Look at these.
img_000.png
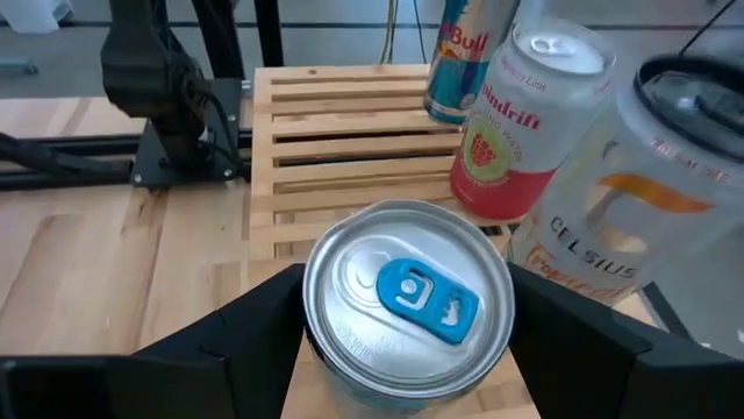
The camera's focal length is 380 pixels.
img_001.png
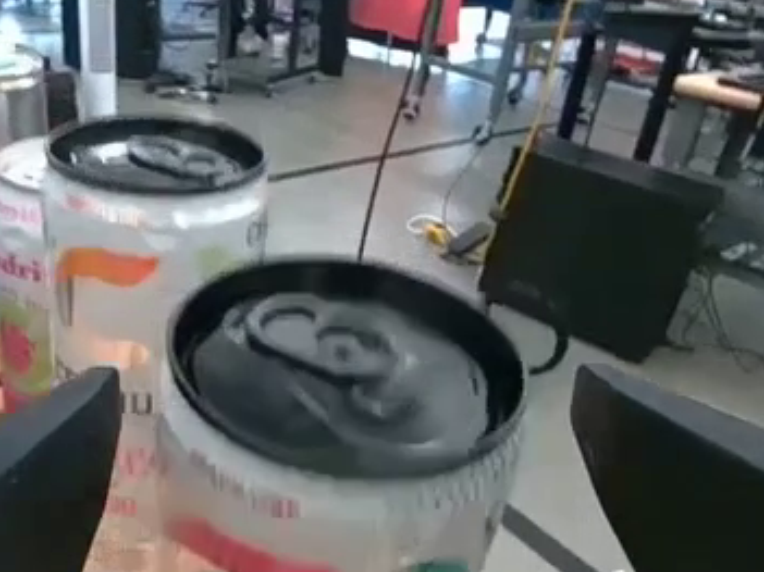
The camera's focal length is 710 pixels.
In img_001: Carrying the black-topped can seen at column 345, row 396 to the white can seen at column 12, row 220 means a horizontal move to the left in the frame.
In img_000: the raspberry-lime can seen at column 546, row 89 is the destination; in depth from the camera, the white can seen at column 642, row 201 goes farther
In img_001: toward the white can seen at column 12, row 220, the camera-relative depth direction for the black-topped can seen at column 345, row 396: farther
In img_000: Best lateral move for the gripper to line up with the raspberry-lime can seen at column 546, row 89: right.
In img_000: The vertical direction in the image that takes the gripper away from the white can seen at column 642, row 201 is down.
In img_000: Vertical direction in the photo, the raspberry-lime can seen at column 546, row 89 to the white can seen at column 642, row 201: down.
